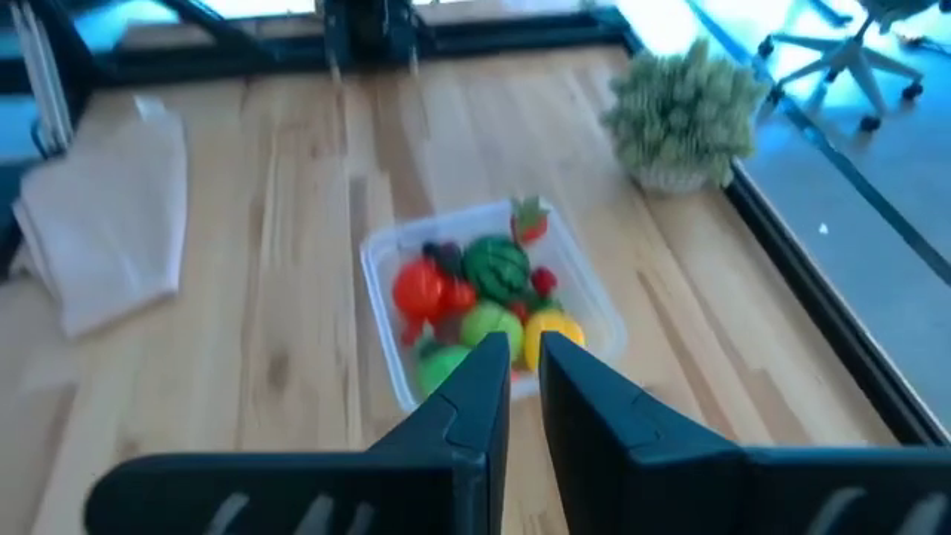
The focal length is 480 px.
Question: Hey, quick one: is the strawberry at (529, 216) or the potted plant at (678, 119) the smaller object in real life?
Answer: The strawberry.

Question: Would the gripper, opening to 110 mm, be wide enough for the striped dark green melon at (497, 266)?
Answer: Yes.

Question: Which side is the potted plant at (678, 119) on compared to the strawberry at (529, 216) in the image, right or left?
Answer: Right.

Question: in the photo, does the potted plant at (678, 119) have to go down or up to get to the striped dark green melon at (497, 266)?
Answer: Down.

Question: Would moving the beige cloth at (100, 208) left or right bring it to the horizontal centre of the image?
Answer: Right.

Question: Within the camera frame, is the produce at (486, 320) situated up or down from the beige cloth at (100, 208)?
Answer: Down.

